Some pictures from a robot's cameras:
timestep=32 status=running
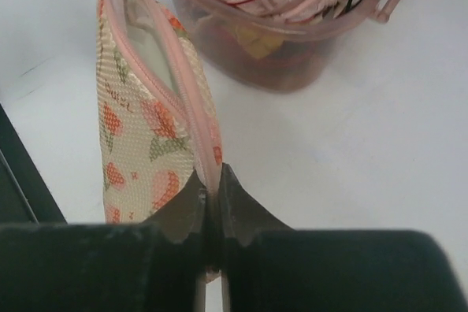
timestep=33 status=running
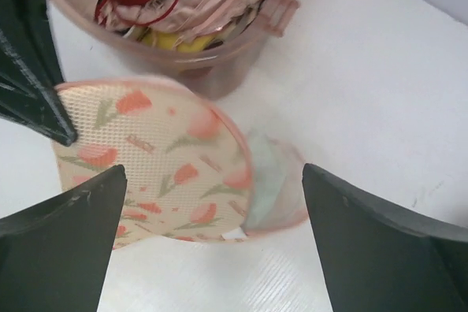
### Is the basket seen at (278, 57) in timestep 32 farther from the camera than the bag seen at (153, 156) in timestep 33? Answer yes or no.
yes

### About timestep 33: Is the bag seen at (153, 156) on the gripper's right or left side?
left

